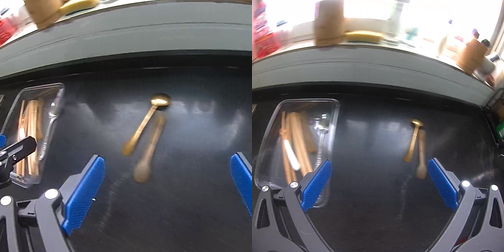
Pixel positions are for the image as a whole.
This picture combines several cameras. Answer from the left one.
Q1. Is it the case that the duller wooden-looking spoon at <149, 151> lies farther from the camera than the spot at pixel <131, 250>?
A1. yes

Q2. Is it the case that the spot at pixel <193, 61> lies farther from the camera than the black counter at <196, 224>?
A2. yes

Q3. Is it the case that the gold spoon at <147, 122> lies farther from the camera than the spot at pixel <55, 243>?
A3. yes

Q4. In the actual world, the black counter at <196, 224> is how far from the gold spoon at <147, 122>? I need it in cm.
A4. approx. 22 centimetres

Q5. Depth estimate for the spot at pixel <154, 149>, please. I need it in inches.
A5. approx. 13 inches

